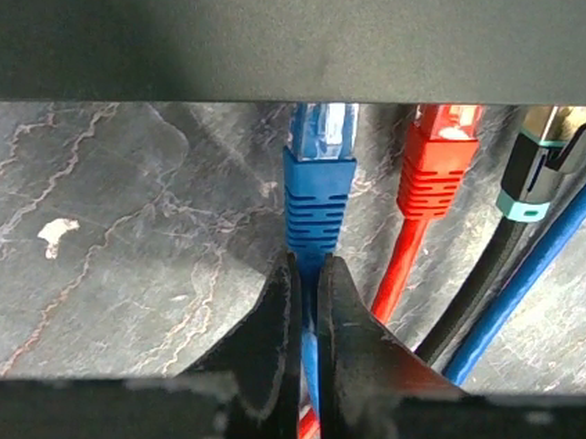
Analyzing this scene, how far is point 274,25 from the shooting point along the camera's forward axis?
0.324 feet

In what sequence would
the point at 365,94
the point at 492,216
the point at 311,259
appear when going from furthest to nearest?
the point at 492,216
the point at 311,259
the point at 365,94

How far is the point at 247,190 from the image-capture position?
0.137 m

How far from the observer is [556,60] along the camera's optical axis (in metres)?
0.114

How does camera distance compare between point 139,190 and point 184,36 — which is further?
point 139,190

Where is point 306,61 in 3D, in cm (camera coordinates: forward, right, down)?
(10.4, 0.2, -2.8)

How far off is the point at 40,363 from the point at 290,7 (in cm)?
10.5

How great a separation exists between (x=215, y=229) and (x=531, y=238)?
0.303 feet

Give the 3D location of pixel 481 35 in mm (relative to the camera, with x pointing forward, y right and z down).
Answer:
(108, 35, -34)

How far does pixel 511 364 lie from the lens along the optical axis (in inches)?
8.02

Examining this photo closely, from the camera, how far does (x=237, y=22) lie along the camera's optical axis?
0.097 m

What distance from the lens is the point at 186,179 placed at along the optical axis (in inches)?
5.17

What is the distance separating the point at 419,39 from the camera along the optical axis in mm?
107

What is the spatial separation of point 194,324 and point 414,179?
0.067 meters

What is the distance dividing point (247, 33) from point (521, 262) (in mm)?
116

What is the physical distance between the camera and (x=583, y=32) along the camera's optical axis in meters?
0.112

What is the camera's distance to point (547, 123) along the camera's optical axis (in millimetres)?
136

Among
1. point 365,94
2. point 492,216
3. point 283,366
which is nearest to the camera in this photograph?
point 283,366

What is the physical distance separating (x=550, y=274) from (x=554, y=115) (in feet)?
0.220

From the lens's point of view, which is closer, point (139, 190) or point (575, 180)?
point (139, 190)

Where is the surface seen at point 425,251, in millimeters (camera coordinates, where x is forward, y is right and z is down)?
(163, 36, 9)

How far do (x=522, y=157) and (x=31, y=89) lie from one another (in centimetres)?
10.7

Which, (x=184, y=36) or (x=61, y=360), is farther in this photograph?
(x=61, y=360)
